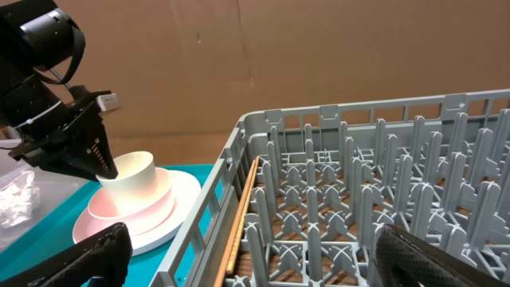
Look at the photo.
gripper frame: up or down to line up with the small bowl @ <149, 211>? down
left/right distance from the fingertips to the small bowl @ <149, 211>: left: 138 millimeters
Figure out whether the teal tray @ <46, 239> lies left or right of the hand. left
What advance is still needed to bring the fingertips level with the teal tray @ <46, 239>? 216 millimeters
